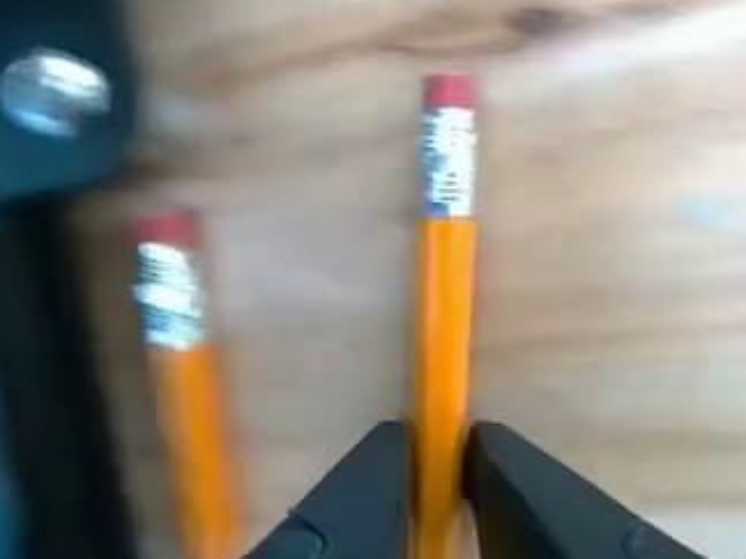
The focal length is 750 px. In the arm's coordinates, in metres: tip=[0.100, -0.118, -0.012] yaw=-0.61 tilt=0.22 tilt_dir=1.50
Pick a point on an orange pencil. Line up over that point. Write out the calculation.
Orange pencil: pixel (443, 348)
Spot straight below the gripper: (452, 455)
Offset right in the image: about -0.001 m
Offset up in the image: about 0.016 m
Image right, in the arm's axes = (cos(yaw), sin(yaw)) = (cos(-0.61), sin(-0.61)) = (0.820, -0.573)
Image up, in the arm's axes = (-sin(yaw), cos(yaw)) = (0.573, 0.820)
Move = offset right * image right + offset up * image up = -0.001 * (0.820, -0.573) + 0.016 * (0.573, 0.820) = (0.008, 0.014) m
New position = tip + move = (0.100, -0.118) + (0.008, 0.014) = (0.108, -0.104) m
Length of the move = sqrt(0.008^2 + 0.014^2) = 0.016 m
Lined up before moving (within 0.02 m)? 0.016 < 0.02, so yes
